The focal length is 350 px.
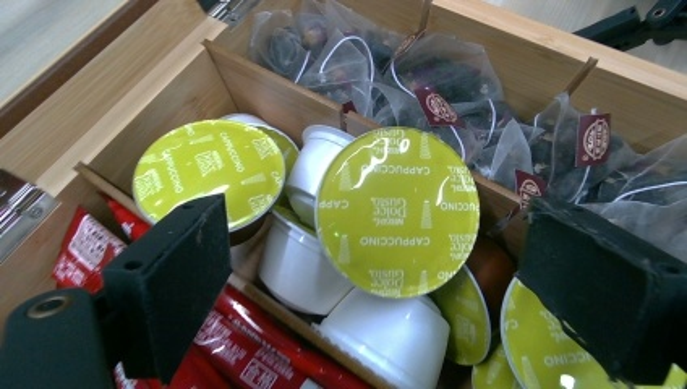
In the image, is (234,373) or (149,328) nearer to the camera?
(149,328)

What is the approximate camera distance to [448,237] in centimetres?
11.1

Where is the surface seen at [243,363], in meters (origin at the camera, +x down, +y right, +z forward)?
(0.050, -0.030, 0.104)

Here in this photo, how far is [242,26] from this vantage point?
0.16 m

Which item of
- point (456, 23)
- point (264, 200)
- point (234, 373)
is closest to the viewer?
point (234, 373)

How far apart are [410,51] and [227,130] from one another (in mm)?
83

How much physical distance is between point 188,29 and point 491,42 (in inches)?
5.15

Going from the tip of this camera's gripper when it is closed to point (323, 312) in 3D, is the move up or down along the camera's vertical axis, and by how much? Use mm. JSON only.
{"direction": "down", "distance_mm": 34}

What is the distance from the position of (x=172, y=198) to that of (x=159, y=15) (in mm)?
80

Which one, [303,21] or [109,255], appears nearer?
[109,255]

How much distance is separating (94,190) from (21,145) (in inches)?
1.03

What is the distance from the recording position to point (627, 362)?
6.2 centimetres

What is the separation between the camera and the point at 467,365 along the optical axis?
13.8 centimetres

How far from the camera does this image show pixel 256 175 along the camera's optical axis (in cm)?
13.0

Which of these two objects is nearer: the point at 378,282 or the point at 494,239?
the point at 378,282

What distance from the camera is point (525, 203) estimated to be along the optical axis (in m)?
0.12

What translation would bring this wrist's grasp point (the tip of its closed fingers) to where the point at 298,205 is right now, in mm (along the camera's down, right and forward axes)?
(-3, -28, 30)

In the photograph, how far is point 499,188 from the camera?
11.8cm

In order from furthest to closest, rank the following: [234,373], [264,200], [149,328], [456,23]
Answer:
[456,23]
[264,200]
[234,373]
[149,328]

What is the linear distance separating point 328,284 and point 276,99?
0.08 meters

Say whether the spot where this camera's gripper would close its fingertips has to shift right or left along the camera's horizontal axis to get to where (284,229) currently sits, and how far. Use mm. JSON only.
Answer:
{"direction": "left", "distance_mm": 31}

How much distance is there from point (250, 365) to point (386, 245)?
0.05 m

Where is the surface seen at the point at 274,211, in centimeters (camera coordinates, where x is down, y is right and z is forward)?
(0.6, -2.6, 13.5)

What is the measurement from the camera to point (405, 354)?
11.1 centimetres

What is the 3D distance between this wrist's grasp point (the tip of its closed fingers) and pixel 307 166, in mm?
44

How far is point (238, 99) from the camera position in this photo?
0.567ft

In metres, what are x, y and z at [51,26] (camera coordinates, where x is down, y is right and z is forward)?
(-0.130, -0.226, 0.270)
